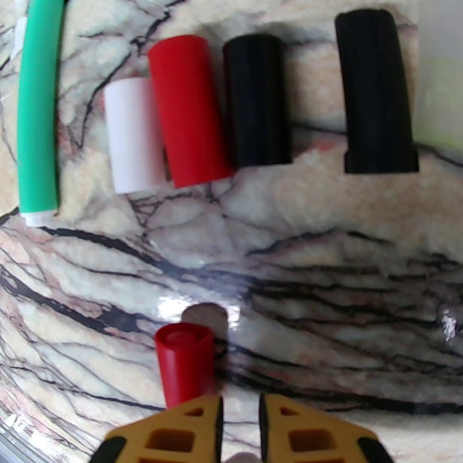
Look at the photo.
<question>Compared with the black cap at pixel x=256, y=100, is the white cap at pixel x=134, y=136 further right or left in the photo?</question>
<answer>left</answer>
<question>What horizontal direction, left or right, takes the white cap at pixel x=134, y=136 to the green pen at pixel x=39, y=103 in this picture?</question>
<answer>left</answer>
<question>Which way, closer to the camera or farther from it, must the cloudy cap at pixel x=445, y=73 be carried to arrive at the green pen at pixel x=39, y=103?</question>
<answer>farther</answer>
